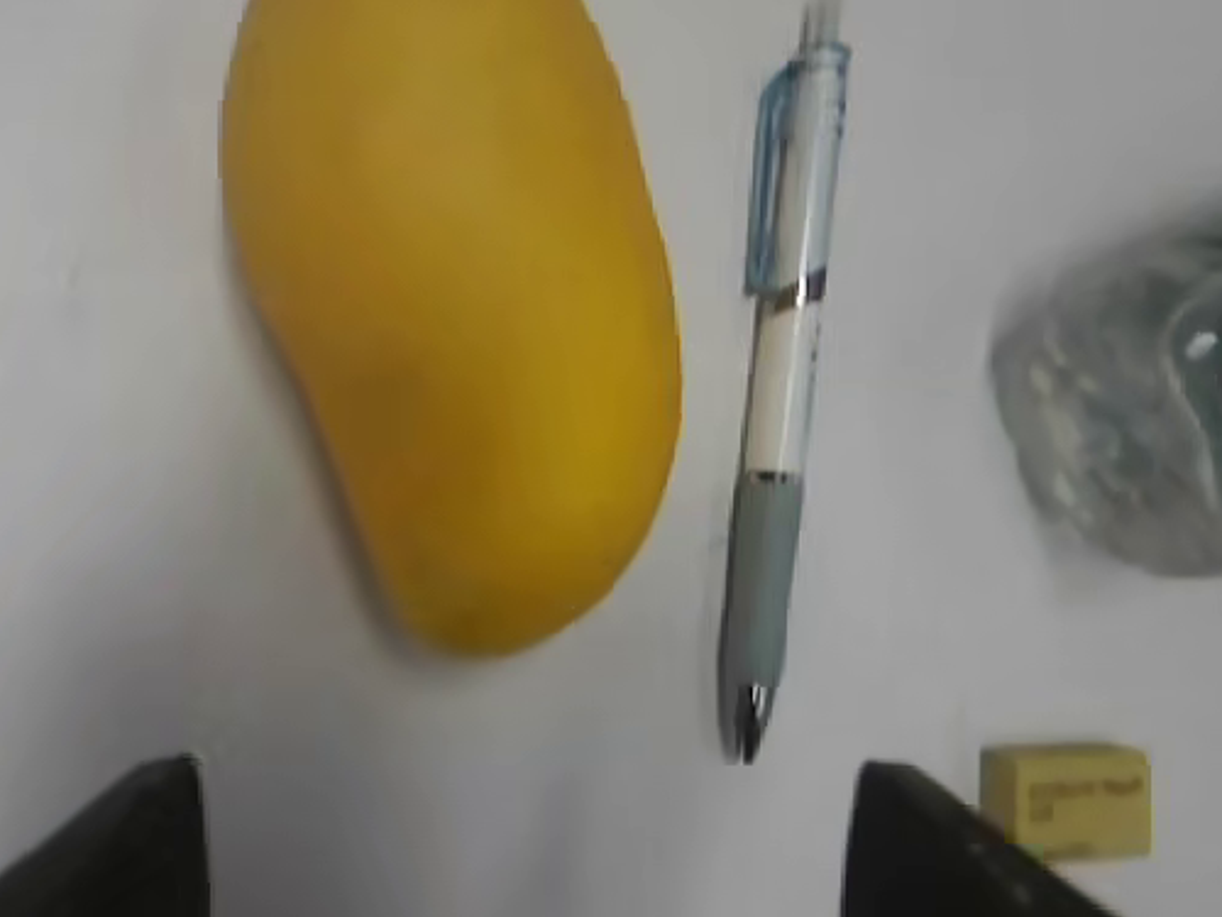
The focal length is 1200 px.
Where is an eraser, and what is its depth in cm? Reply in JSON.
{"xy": [1064, 800], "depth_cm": 24.3}
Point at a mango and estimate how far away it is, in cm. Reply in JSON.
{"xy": [460, 304], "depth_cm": 16.7}
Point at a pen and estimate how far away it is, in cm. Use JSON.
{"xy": [778, 399], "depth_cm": 22.8}
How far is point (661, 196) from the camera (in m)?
0.230
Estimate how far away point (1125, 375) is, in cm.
21.9
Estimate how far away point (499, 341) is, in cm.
16.8
